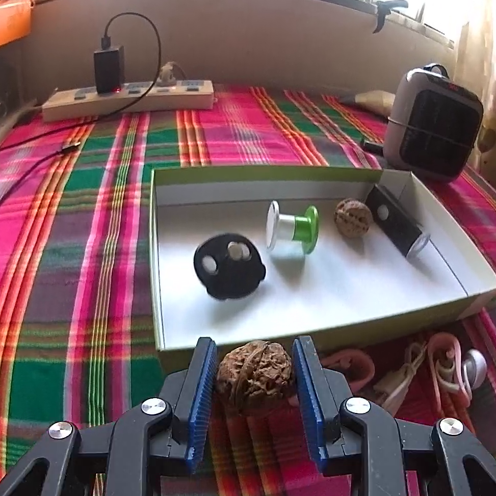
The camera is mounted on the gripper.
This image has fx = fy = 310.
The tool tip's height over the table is four centimetres.
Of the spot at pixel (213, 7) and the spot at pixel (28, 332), the spot at pixel (213, 7) is higher.
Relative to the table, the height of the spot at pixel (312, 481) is zero centimetres.
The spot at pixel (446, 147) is five centimetres above the table.
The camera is sixteen centimetres above the table.
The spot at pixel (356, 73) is five centimetres above the table.
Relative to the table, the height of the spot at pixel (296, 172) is three centimetres.
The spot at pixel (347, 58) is eight centimetres above the table.
